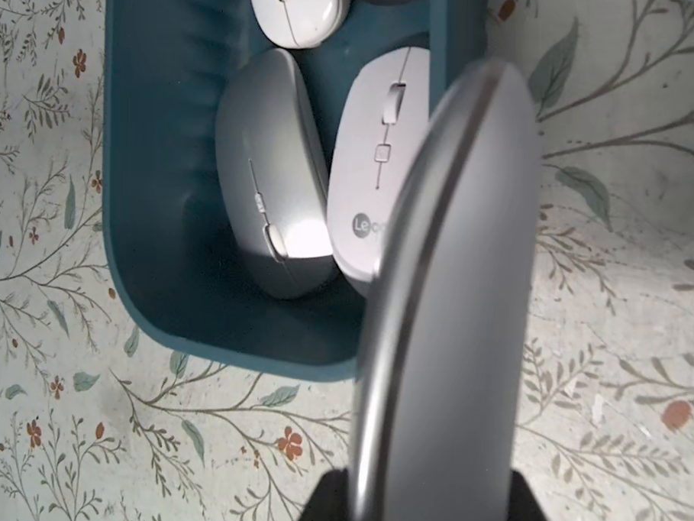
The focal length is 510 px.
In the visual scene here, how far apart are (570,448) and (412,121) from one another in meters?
0.128

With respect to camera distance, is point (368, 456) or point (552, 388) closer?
point (368, 456)

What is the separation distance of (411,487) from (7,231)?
456 mm

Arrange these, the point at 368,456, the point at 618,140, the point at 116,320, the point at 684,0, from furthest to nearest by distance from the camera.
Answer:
the point at 116,320, the point at 618,140, the point at 684,0, the point at 368,456

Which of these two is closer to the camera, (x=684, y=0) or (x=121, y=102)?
(x=684, y=0)

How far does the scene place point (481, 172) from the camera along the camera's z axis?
0.066m

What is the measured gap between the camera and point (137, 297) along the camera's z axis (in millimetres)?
236

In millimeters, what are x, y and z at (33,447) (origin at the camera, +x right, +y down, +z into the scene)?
(-219, 122, 426)

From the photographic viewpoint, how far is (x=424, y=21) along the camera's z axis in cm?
20.8

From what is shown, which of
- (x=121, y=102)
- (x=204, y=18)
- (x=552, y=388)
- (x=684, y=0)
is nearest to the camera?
(x=684, y=0)

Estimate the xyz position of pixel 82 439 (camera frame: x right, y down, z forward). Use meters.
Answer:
(-0.170, 0.108, 0.388)

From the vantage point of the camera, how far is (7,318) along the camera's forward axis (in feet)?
1.452

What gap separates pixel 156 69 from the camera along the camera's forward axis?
0.811ft

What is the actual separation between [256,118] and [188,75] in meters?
0.047

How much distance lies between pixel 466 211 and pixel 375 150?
13.5cm

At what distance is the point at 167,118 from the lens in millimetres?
254

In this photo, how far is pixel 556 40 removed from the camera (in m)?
0.179

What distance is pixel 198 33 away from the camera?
0.258 metres

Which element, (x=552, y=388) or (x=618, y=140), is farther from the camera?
(x=552, y=388)

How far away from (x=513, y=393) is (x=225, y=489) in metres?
0.265

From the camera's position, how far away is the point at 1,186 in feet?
1.447

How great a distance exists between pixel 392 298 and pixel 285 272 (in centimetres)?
17.7

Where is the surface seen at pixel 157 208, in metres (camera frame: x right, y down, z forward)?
(-0.085, -0.024, 0.255)
